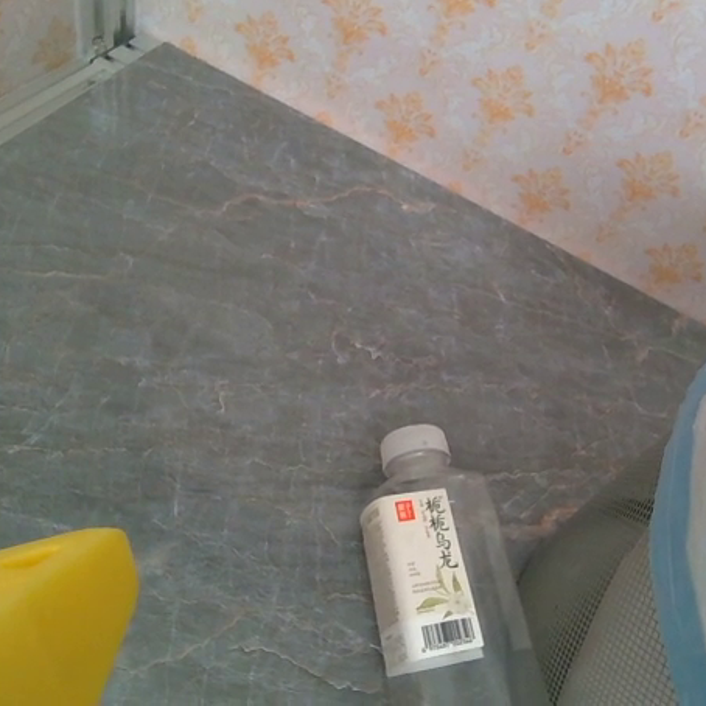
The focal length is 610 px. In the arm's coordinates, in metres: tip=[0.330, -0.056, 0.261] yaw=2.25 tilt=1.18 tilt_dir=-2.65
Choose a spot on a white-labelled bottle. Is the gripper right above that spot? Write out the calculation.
White-labelled bottle: at (434, 582)
Spot straight below the gripper: below the picture
Error right in the picture: about 0.084 m
Error up in the picture: about 0.064 m
Picture right, in the arm's axes = (cos(yaw), sin(yaw)) = (cos(2.25), sin(2.25)) = (-0.628, 0.778)
Picture up, in the arm's axes = (-sin(yaw), cos(yaw)) = (-0.778, -0.628)
Move = error right * picture right + error up * picture up = 0.084 * (-0.628, 0.778) + 0.064 * (-0.778, -0.628) = (-0.103, 0.025) m
New position = tip + move = (0.330, -0.056) + (-0.103, 0.025) = (0.227, -0.031) m
Distance to move = sqrt((-0.103)^2 + 0.025^2) = 0.106 m
Lined up (within 0.02 m)? 0.106 >= 0.02, so no
